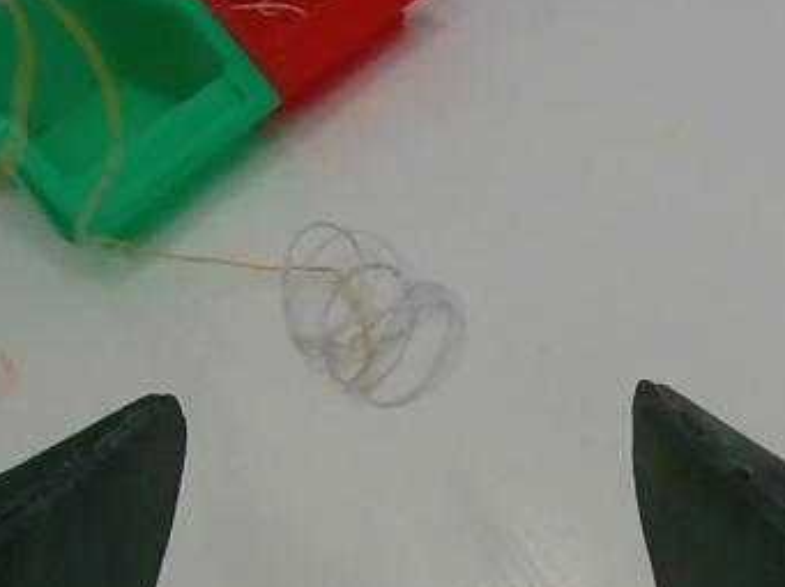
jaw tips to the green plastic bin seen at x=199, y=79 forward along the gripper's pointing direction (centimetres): 32.7
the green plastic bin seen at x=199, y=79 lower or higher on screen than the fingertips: higher
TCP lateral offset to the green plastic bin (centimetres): 12.3 left
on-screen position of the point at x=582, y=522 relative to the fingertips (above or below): below
